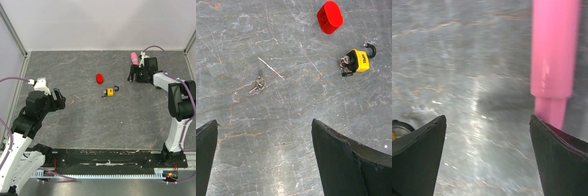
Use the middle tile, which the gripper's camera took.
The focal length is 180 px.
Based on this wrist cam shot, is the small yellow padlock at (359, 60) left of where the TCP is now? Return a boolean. false
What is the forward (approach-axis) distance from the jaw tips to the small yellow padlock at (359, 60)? 23.6 centimetres
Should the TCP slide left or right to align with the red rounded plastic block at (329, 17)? right
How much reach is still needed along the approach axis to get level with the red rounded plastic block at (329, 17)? 30.9 centimetres
